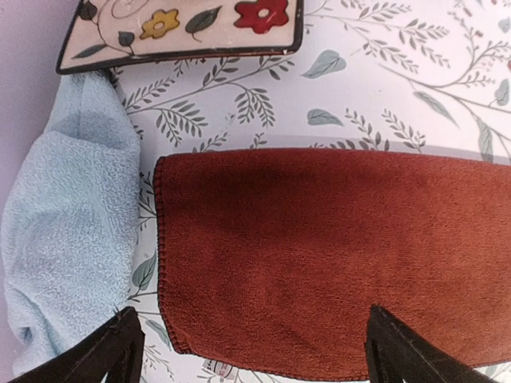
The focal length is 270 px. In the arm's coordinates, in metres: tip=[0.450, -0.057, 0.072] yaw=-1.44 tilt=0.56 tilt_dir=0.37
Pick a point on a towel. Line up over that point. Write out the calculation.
Towel: pixel (283, 242)
Spot straight below the gripper: (269, 284)
Offset right in the image ≈ 0.007 m
Offset up in the image ≈ 0.025 m
Image right, in the arm's axes = (cos(yaw), sin(yaw)) = (cos(-1.44), sin(-1.44)) = (0.130, -0.991)
Image up, in the arm's axes = (-sin(yaw), cos(yaw)) = (0.991, 0.130)
Move = offset right × image right + offset up × image up = 0.007 × (0.130, -0.991) + 0.025 × (0.991, 0.130) = (0.026, -0.004) m
Target = tip + move = (0.450, -0.057) + (0.026, -0.004) = (0.476, -0.061) m
Distance to move = √(0.026² + (-0.004)²) = 0.026 m
Lined up before the move (within 0.02 m)? 0.026 ≥ 0.02, so no
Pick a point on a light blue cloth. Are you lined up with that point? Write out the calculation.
Light blue cloth: pixel (69, 217)
Spot straight below the gripper: (269, 284)
Offset right in the image ≈ -0.136 m
Offset up in the image ≈ 0.038 m
Image right, in the arm's axes = (cos(yaw), sin(yaw)) = (cos(-1.44), sin(-1.44)) = (0.130, -0.991)
Image up, in the arm's axes = (-sin(yaw), cos(yaw)) = (0.991, 0.130)
Move = offset right × image right + offset up × image up = -0.136 × (0.130, -0.991) + 0.038 × (0.991, 0.130) = (0.020, 0.140) m
Target = tip + move = (0.450, -0.057) + (0.020, 0.140) = (0.470, 0.083) m
Distance to move = √(0.020² + 0.140²) = 0.141 m
Lined up (within 0.02 m)? 0.141 ≥ 0.02, so no
